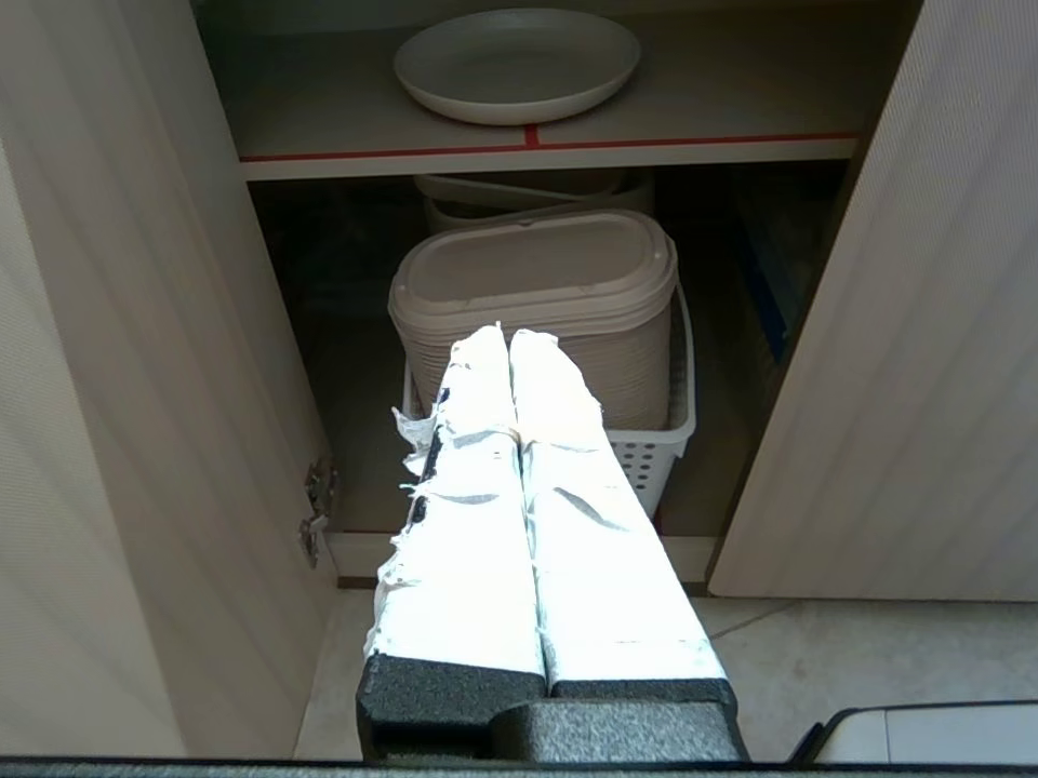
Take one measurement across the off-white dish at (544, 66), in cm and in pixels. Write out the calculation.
Actual size: about 19.5 cm
Edges: (394, 71), (637, 63)
Size in the image = sqrt((637 - 394)^2 + (71 - 63)^2) = 243 px
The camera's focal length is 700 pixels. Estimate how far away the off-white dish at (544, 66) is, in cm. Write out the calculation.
Depth = focal length * actual size / size in the image = 700 * 19.5 / 243 = 56.2 cm
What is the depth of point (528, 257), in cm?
58.8
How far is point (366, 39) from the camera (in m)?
0.69
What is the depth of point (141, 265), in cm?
39.6
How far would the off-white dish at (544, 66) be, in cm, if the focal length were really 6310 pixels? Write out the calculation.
Depth = focal length * actual size / size in the image = 6310 * 19.5 / 243 = 506.4 cm
